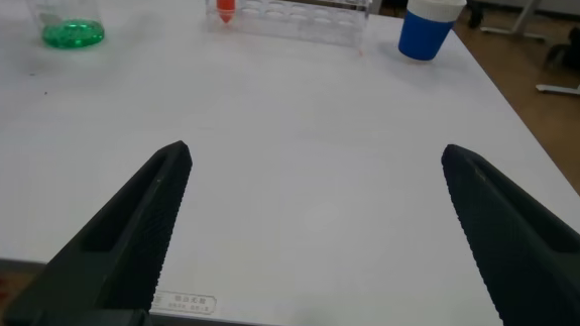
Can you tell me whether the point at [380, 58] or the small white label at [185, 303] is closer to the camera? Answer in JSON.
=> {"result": "small white label at [185, 303]"}
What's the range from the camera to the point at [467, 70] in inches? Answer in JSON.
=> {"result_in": 19.9}
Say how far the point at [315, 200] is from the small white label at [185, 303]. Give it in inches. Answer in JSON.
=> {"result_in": 5.2}
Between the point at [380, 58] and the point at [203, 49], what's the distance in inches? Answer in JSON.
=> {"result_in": 10.4}
